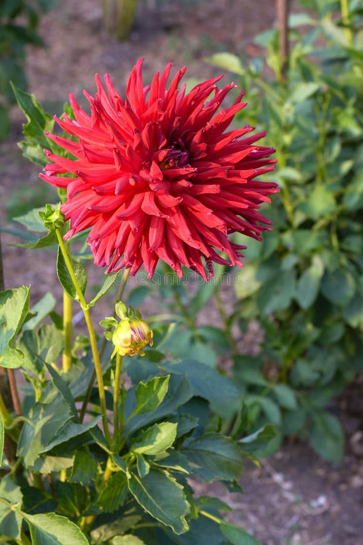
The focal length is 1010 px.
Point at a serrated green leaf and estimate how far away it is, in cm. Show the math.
Location: (34, 128)
Opposite edges: (26, 92), (42, 166)
Size in pixels = sqrt((42 - 26)^2 + (166 - 92)^2) = 76 px
Actual size ≈ 5.8 cm
Depth = focal length * actual size / size in pixels = 1010 * 5.8 / 76 = 77.1 cm
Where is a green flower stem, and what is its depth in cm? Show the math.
Location: (90, 332)
Opposite edges: (57, 229), (110, 443)
Size in pixels = sqrt((110 - 57)^2 + (443 - 229)^2) = 220 px
Actual size ≈ 14.9 cm
Depth = focal length * actual size / size in pixels = 1010 * 14.9 / 220 = 68.4 cm
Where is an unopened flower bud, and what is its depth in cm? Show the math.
Location: (132, 336)
Opposite edges: (114, 350), (147, 324)
Size in pixels = sqrt((147 - 114)^2 + (350 - 324)^2) = 42 px
Actual size ≈ 2.8 cm
Depth = focal length * actual size / size in pixels = 1010 * 2.8 / 42 = 67.3 cm
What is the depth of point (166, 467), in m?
0.74
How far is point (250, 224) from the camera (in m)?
0.69
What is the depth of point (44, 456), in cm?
73.4
